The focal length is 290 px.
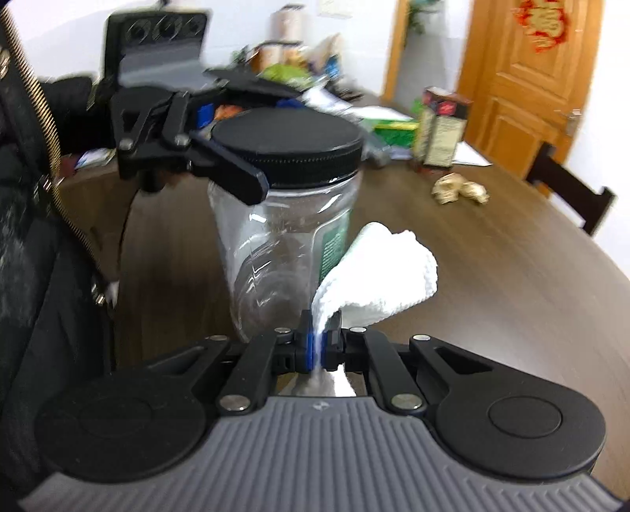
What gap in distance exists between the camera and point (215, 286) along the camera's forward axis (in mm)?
271

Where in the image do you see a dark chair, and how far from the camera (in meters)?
(567, 181), 0.797 meters

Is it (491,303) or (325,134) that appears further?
(491,303)

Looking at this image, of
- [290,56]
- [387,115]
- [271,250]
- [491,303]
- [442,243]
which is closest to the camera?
[271,250]

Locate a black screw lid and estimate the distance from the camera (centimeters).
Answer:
[288, 138], 14.8 centimeters

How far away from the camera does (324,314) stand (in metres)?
0.125

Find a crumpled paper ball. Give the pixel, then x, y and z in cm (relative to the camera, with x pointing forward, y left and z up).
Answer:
(459, 189), at (45.7, -23.8, 10.3)

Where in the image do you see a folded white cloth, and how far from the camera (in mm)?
(378,271), 153 mm

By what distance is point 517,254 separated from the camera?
35.5 centimetres

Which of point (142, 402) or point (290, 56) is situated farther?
point (290, 56)

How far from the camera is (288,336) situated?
0.106 meters

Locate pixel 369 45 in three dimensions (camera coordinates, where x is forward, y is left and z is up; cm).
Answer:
(125.3, -25.8, 106.4)

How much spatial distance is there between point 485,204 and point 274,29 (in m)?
1.207

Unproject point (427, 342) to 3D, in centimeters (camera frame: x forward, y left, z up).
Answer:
(9.0, -3.5, -3.1)

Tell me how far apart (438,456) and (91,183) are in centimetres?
119.6

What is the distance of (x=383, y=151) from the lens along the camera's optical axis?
47.5 centimetres

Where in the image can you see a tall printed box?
[443, 130]

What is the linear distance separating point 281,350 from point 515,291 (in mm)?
325

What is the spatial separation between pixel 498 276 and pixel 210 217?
1.213 feet

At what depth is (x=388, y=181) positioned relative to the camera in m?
0.465

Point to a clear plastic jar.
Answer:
(284, 236)

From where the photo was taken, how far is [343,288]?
138mm

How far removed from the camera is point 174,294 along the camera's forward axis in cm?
25.7
